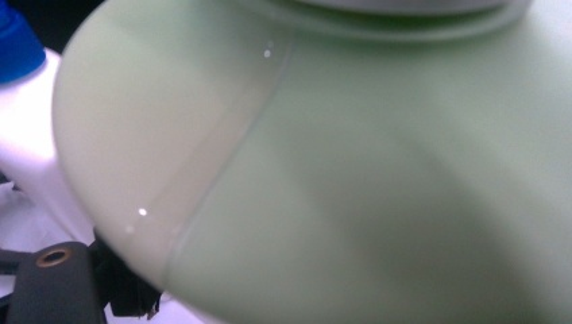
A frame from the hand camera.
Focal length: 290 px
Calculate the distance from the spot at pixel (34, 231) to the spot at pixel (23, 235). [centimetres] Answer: about 0.9 centimetres
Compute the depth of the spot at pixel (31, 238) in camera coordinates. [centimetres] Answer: about 29.0 centimetres
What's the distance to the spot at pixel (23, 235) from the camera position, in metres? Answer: about 0.292 metres
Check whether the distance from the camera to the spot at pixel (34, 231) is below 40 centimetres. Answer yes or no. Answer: yes
